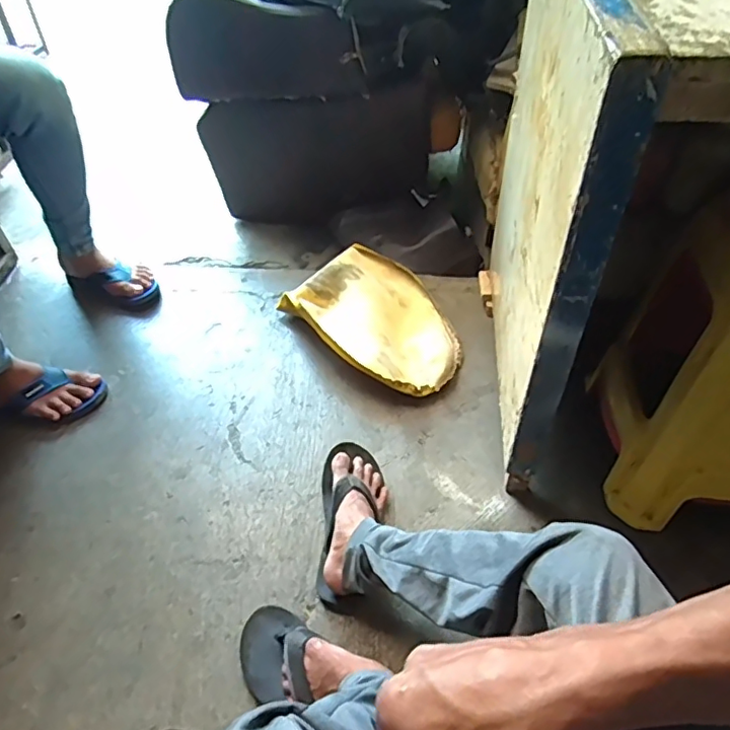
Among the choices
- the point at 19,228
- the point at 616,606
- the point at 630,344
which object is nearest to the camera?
the point at 616,606

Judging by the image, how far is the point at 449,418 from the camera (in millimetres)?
1135

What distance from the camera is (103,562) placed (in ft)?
3.129

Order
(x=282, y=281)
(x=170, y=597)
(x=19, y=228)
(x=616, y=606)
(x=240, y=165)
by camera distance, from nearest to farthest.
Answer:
(x=616, y=606) < (x=170, y=597) < (x=282, y=281) < (x=240, y=165) < (x=19, y=228)

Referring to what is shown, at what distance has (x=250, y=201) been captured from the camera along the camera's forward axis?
1.779 m

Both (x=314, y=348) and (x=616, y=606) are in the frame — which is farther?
(x=314, y=348)

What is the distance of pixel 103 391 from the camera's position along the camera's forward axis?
1.199m

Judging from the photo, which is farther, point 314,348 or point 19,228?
point 19,228

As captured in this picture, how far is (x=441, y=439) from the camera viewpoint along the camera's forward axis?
1102 millimetres

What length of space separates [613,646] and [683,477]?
0.731 m

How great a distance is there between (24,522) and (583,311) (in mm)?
994

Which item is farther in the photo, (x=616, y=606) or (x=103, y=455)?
(x=103, y=455)

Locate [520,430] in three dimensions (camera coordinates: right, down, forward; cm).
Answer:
(24.6, 10.3, 89.6)

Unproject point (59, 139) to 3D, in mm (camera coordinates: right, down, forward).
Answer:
(-609, -449, 1130)

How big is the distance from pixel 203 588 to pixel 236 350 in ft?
1.764

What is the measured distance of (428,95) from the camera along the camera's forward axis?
1570 mm

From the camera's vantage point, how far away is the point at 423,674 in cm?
27.7

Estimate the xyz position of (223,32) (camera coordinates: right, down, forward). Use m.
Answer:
(-0.359, -0.844, 1.442)

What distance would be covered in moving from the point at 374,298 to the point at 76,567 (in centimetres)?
78.9

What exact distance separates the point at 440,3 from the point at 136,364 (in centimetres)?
107.2

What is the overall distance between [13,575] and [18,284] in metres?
0.807

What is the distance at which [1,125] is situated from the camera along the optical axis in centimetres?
102.8

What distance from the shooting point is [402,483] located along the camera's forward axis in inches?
40.40
